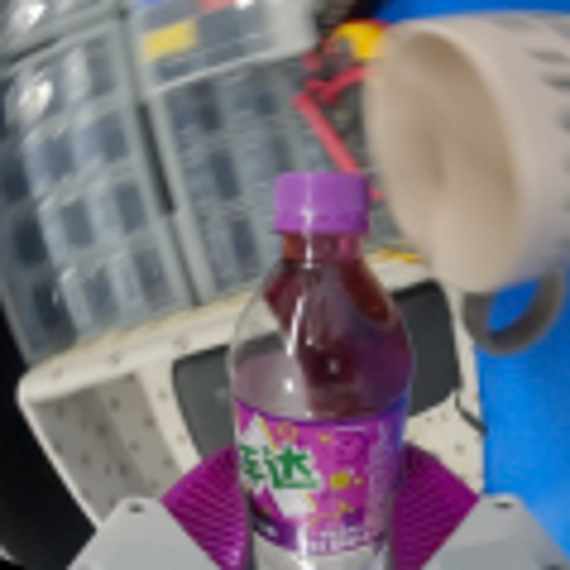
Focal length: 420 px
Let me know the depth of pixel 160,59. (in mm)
approximately 275 millimetres

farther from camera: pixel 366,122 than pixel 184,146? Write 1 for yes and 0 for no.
0

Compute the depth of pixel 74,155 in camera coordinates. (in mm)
approximately 313 millimetres

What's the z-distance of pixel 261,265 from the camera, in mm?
approximately 361 millimetres

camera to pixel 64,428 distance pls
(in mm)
approximately 289 millimetres

